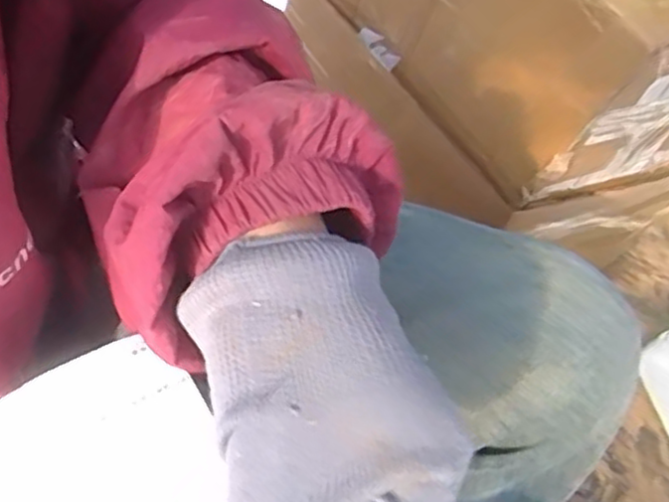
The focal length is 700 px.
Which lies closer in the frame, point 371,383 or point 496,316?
point 371,383

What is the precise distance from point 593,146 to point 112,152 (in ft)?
1.27

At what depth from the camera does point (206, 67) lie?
0.24m

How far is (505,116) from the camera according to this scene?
532 mm

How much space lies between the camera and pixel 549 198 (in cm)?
58.2

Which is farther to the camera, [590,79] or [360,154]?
[590,79]

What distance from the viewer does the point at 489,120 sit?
54.5cm

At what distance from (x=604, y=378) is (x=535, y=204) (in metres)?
0.24

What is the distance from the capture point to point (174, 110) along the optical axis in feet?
0.79

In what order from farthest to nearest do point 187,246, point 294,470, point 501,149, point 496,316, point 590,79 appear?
point 501,149, point 590,79, point 496,316, point 187,246, point 294,470

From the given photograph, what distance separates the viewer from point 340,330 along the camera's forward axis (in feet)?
0.63

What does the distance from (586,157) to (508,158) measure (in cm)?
5.2

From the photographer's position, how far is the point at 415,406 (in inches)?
7.66

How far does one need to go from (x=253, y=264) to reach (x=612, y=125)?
38.1cm

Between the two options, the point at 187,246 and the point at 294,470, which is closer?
the point at 294,470

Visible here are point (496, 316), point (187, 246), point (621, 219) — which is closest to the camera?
point (187, 246)

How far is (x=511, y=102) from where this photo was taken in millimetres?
522

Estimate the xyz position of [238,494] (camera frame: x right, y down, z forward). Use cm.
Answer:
(-2.6, 6.2, 18.7)

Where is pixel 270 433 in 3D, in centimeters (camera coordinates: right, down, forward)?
(-1.7, 4.6, 18.5)

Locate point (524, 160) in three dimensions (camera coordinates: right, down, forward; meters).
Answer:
(0.134, -0.067, 0.535)

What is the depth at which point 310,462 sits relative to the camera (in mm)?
186

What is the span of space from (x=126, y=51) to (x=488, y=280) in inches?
8.08

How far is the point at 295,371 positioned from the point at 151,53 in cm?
11.8
